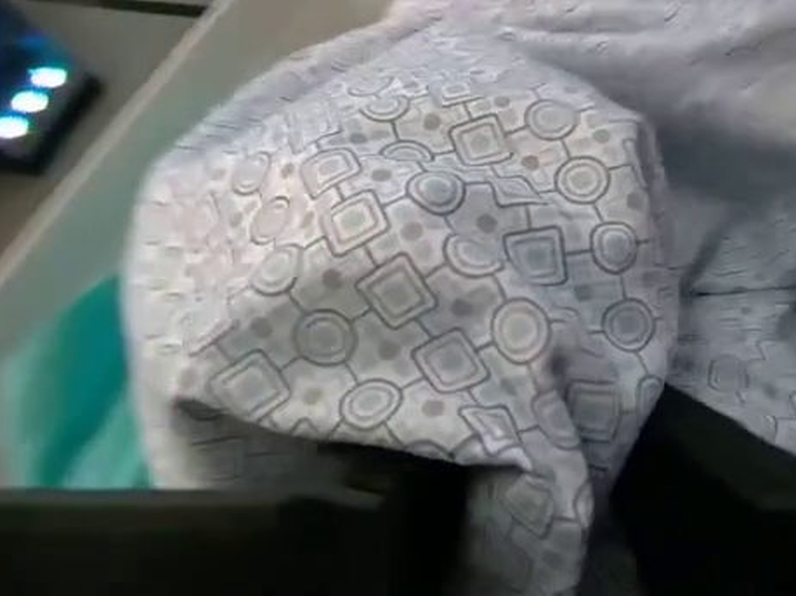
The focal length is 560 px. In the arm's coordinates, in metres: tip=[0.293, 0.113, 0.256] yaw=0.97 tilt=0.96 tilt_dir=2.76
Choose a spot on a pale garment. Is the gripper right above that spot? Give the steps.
Pale garment: pixel (418, 269)
Going straight down, the gripper lands at: (527, 387)
Error right in the picture ≈ -0.003 m
Error up in the picture ≈ -0.003 m
Picture right, in the arm's axes = (cos(yaw), sin(yaw)) = (cos(0.97), sin(0.97)) = (0.565, 0.825)
Picture up, in the arm's axes = (-sin(yaw), cos(yaw)) = (-0.825, 0.565)
Move = error right × picture right + error up × picture up = -0.003 × (0.565, 0.825) + (-0.003) × (-0.825, 0.565) = (0.001, -0.004) m
Target = tip + move = (0.293, 0.113) + (0.001, -0.004) = (0.294, 0.109) m
Length of the move = √(0.001² + (-0.004)²) = 0.004 m
Lined up (within 0.02 m)? 0.004 < 0.02, so yes
